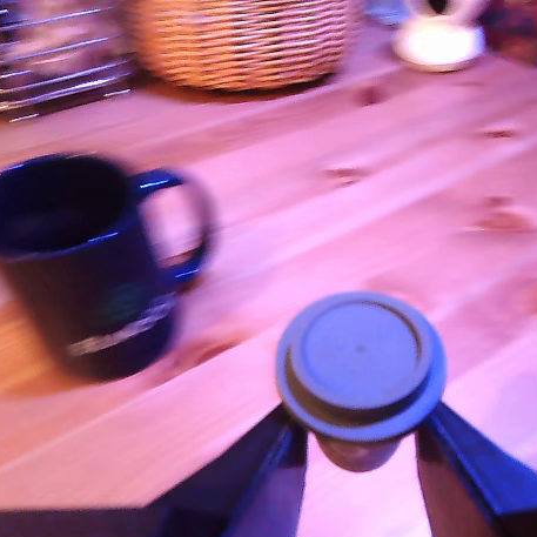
Input: width of the grey-brown coffee capsule, in millimetres? Return JSON.
Output: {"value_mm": 34}
